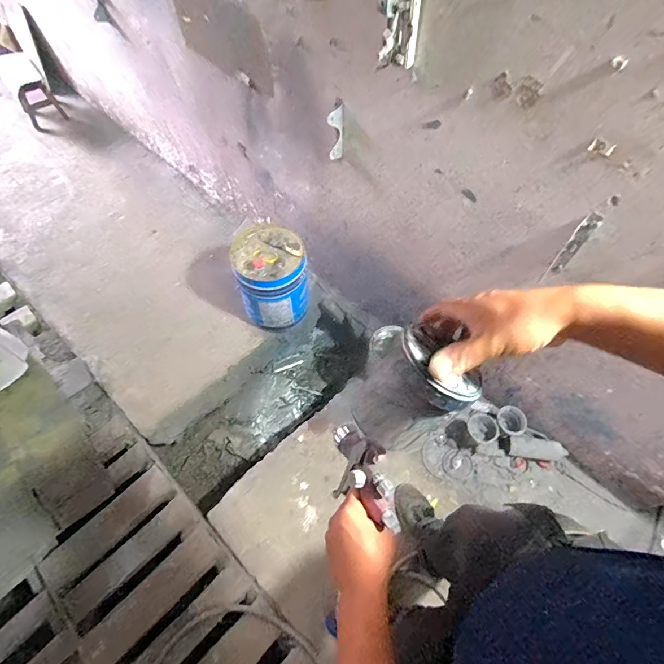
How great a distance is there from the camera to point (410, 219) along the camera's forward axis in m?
1.10

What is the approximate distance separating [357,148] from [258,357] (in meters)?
0.99

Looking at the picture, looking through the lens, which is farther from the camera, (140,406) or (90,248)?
(90,248)

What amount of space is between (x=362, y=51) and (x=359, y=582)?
40.67 inches

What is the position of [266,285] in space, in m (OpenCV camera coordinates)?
(-0.237, -0.169, 1.370)

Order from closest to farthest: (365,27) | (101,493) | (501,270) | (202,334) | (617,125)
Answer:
(617,125) < (365,27) < (501,270) < (101,493) < (202,334)

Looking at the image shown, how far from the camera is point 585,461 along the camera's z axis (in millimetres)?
1293

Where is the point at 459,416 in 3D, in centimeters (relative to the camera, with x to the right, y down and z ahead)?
(46.6, 31.0, 137.8)

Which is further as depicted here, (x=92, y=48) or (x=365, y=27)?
(x=92, y=48)

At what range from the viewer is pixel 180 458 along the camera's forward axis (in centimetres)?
155.7

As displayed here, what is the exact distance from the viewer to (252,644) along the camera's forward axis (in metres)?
1.10

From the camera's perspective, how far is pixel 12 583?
1.32 metres

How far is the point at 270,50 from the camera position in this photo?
1.07m

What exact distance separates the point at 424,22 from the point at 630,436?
1176 mm

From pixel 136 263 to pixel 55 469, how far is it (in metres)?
0.96

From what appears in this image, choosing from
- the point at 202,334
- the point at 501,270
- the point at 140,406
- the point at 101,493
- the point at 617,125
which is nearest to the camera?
the point at 617,125

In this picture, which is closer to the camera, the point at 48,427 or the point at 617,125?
the point at 617,125

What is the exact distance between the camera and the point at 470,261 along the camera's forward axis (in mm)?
1045

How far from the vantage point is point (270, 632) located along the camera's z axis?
110.5cm

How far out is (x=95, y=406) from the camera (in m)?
1.53

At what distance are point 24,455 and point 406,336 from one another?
5.624ft

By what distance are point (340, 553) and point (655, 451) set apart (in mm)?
1102

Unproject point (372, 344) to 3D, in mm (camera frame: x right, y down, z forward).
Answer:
(152, 45, 1406)
